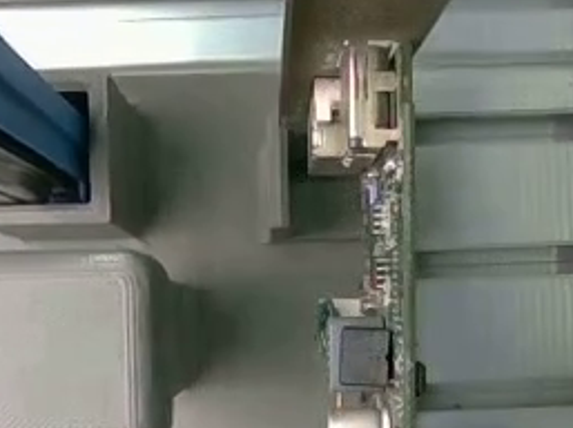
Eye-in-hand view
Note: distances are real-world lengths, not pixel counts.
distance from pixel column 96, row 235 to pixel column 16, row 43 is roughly 3 inches
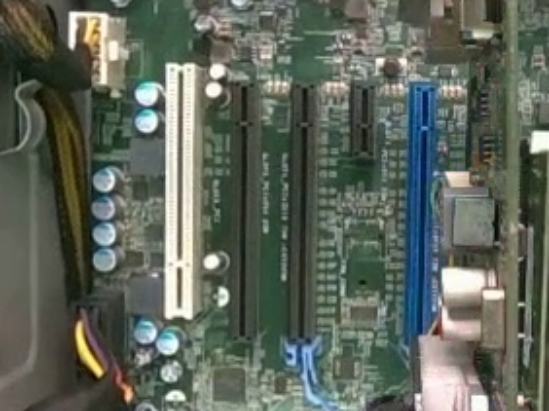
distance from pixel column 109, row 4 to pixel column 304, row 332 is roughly 5 inches
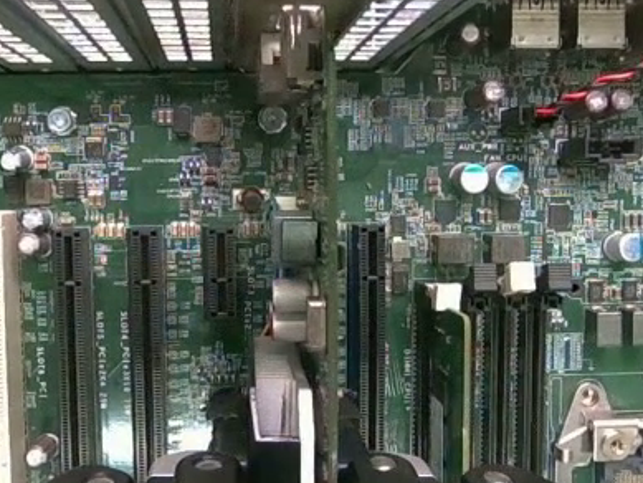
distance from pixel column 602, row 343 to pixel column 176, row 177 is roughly 5 inches
